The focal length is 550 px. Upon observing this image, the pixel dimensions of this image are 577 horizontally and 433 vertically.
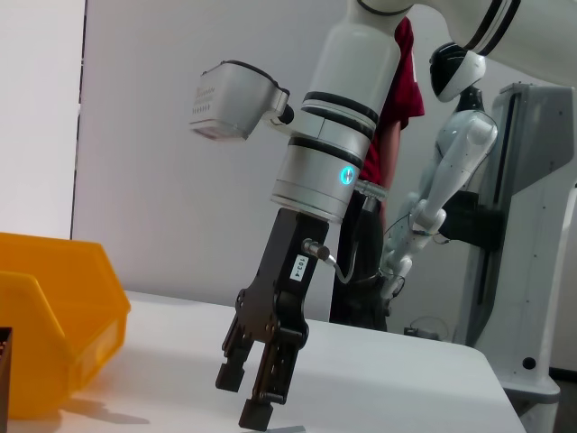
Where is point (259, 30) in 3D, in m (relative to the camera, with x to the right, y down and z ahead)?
(-0.033, -0.265, 0.776)

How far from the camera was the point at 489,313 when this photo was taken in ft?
6.540

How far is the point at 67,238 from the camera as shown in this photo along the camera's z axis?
832 millimetres

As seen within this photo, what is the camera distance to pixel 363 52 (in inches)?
16.13

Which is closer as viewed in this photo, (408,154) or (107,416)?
(107,416)

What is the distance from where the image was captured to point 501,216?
1.944 m

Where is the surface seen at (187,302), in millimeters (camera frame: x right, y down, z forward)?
(-137, 120, 789)

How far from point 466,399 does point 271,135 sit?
16.89 inches

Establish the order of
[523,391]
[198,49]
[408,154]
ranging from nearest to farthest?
[198,49] < [523,391] < [408,154]

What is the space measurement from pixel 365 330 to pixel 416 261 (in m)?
1.766

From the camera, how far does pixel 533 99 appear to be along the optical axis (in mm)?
1836

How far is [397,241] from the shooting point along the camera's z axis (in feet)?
6.506

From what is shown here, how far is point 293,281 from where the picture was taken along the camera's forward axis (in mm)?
391

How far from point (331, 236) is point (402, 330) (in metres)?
1.806

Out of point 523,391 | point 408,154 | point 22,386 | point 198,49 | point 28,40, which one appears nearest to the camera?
point 22,386

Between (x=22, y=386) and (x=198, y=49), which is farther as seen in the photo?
(x=198, y=49)

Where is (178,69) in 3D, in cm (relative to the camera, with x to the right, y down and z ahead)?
(-15.0, -21.4, 79.3)

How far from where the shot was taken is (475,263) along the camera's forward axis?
203.3 centimetres

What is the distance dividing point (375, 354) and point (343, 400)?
14.5cm

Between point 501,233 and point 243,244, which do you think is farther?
point 501,233

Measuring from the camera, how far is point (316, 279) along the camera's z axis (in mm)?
812

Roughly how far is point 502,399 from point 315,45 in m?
0.506

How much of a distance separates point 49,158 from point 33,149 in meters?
0.038
